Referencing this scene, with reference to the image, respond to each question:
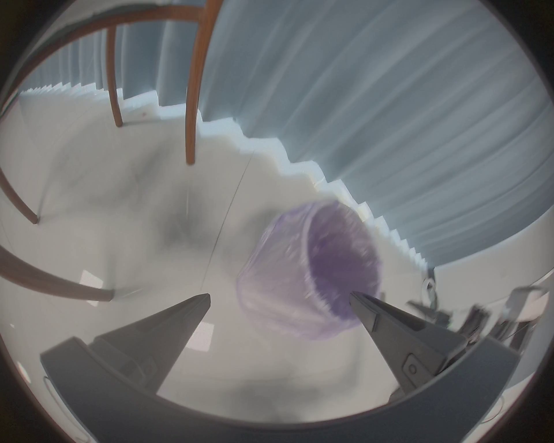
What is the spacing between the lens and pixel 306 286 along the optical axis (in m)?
0.19

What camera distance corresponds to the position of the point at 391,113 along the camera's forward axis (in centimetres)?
36.4

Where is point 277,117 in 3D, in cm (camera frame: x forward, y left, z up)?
(46.7, -0.1, 37.1)

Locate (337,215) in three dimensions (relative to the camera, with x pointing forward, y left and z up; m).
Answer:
(0.286, -0.121, 0.013)

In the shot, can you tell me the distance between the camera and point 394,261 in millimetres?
833

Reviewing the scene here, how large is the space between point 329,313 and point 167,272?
0.34 metres

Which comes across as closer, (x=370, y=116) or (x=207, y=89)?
(x=207, y=89)

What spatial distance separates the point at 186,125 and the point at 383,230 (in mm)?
1142

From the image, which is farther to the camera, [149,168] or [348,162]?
[348,162]

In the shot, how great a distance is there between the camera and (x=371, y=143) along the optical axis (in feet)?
1.50

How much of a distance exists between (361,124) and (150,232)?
759mm

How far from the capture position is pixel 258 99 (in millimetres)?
386

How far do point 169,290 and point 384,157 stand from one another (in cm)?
87.6

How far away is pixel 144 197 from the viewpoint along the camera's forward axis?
313mm

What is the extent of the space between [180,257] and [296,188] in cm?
47.0

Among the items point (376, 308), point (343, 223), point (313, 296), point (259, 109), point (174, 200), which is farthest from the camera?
point (259, 109)

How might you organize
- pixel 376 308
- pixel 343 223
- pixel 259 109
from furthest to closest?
1. pixel 259 109
2. pixel 343 223
3. pixel 376 308

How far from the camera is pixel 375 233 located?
80.2cm

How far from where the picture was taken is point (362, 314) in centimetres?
7.2

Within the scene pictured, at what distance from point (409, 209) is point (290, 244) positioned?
3.028 ft

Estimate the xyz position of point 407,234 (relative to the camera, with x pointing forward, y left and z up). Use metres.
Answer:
(0.877, -0.955, -0.093)

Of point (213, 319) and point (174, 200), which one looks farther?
point (174, 200)

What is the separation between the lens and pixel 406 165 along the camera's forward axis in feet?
1.58
